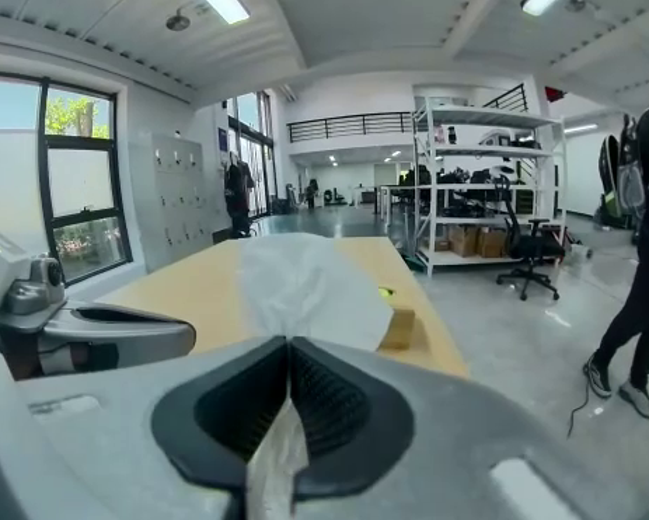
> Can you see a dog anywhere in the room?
No, there is no dog in view.
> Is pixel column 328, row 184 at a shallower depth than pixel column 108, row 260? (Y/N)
N
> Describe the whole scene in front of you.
I'm facing a light wood-coloured table in a large, bright room with white walls, and a thin whitish sheet is in front of my gripper. Tall windows and pale lockers are on the left, while a white shelving unit with cardboard boxes and a black office chair stand on the right. A person in dark trousers is partly visible at the right edge, and a railed upper level is in the background.
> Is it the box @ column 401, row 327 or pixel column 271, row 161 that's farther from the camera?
pixel column 271, row 161
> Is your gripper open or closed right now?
Closed, with its fingertips together.
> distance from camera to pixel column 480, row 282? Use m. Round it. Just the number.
2.1
